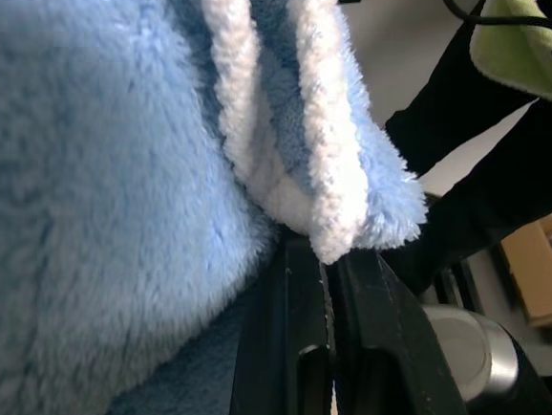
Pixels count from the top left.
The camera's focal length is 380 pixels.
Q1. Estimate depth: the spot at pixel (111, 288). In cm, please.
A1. Looks like 6.3 cm.

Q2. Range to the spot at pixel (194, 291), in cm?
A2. The camera is 7.3 cm from the spot at pixel (194, 291).

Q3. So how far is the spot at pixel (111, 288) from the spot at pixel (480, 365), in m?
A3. My estimate is 0.333 m.

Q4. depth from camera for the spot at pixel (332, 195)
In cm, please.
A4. Its depth is about 6.3 cm.

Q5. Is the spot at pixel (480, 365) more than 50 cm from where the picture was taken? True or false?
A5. False.

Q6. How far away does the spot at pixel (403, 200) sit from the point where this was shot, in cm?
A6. Roughly 6.9 cm.

